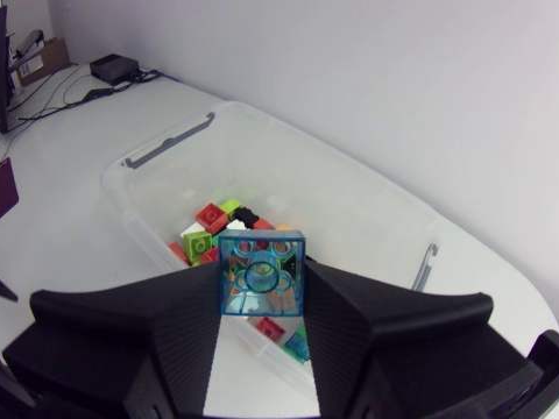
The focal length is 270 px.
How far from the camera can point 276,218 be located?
360 millimetres

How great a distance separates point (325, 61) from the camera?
0.437 m

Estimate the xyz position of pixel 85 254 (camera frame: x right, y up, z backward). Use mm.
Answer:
(-300, -75, -329)

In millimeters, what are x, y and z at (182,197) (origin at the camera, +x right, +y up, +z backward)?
(-122, 15, -316)

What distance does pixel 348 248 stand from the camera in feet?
0.995

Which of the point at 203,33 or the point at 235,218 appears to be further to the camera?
the point at 203,33

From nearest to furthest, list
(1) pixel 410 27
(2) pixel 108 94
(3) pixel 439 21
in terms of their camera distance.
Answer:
(3) pixel 439 21 < (1) pixel 410 27 < (2) pixel 108 94

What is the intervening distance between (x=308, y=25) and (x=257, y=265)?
0.478 meters

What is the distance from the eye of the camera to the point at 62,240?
1.096 feet

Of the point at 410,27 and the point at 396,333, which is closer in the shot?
the point at 396,333

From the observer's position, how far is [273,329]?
28.4cm

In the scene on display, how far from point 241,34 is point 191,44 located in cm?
19.6

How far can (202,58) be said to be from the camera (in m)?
0.609

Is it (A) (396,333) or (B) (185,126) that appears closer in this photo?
(A) (396,333)

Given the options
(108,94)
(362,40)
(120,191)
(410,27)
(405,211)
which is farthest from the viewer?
(108,94)

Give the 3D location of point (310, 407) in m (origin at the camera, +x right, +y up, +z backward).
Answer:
(0.040, -0.234, -0.247)

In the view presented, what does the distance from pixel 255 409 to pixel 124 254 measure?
28.1 centimetres

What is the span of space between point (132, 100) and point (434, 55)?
0.741 metres

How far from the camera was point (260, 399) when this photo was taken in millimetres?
249

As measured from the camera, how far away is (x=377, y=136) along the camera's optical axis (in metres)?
0.474

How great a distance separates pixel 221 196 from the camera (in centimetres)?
37.7

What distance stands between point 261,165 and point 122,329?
0.970ft

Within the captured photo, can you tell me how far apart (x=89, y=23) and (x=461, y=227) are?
1718mm
